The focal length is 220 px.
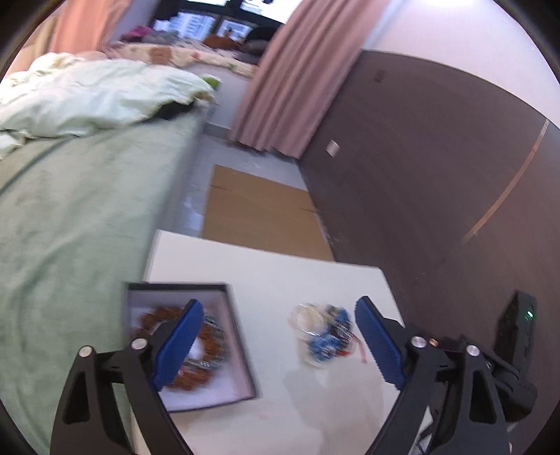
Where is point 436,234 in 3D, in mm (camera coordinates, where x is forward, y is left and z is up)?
(633, -569, 21)

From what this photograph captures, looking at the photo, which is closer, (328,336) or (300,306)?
(328,336)

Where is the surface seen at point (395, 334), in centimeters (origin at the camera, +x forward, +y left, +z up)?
(7.8, -5.0, -4.1)

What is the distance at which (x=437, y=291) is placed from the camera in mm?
590

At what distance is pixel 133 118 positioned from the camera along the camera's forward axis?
41.7 centimetres

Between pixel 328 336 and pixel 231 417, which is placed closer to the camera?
pixel 231 417

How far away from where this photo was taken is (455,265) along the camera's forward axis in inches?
21.32

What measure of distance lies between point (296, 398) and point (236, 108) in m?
1.739

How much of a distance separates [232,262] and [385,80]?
1348 mm

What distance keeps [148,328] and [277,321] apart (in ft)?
0.544

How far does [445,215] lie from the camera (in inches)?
23.89

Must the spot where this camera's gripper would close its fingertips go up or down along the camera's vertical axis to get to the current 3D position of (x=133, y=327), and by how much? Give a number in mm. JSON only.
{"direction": "down", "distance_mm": 49}

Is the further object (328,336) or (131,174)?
(131,174)

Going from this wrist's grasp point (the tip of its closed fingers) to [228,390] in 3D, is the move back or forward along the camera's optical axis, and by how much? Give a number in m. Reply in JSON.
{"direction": "forward", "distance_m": 0.056}

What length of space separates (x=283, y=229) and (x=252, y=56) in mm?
1349

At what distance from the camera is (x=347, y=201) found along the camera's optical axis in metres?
1.141

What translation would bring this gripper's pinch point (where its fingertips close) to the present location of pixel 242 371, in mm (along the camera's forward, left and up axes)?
(35, 33, -83)

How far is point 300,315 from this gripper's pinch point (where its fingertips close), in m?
0.185

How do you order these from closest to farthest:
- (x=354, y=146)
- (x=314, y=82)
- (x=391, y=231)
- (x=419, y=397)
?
(x=419, y=397)
(x=391, y=231)
(x=354, y=146)
(x=314, y=82)

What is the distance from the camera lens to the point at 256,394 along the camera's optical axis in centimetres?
14.9

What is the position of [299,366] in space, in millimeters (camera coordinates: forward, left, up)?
(242, -25, -162)

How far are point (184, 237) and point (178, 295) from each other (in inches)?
4.86

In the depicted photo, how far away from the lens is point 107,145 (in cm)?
34.1

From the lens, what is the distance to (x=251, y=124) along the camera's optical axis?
142.7 centimetres

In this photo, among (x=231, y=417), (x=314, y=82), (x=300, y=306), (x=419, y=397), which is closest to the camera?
(x=419, y=397)

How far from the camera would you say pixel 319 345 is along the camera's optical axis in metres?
0.257

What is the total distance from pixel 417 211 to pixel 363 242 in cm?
32.2
